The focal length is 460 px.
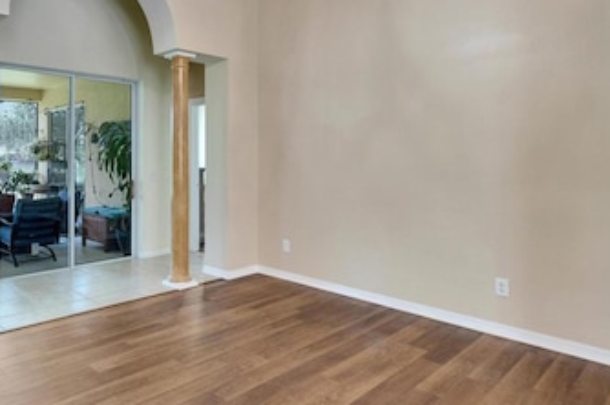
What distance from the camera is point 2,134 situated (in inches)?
183

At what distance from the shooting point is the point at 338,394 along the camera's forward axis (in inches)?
116

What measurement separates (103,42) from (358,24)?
331 centimetres

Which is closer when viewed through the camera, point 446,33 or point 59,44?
point 446,33

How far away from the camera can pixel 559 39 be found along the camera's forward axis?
3644 mm

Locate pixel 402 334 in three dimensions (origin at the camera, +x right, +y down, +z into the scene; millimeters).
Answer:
(699, 1014, 4003)

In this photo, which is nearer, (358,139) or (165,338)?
(165,338)

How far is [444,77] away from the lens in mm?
4139

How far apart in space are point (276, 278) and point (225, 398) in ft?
8.73

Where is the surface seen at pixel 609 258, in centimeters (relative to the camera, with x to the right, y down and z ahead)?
(196, 33, 366)

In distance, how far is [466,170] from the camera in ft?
13.5

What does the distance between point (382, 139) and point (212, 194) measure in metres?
2.04

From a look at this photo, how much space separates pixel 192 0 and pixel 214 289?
3.11 meters

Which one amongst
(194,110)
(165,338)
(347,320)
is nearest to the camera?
(165,338)

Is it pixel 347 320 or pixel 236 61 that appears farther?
pixel 236 61

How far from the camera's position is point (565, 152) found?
12.2 ft

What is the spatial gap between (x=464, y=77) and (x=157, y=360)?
3.27m

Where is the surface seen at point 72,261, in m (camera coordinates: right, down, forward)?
(-2.95, 0.76, 5.40)

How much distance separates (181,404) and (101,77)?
4.47 metres

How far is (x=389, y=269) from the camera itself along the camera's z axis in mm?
4629

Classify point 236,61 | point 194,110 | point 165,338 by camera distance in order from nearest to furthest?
point 165,338 < point 236,61 < point 194,110

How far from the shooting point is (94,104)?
556 centimetres

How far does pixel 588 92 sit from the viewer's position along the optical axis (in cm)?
360
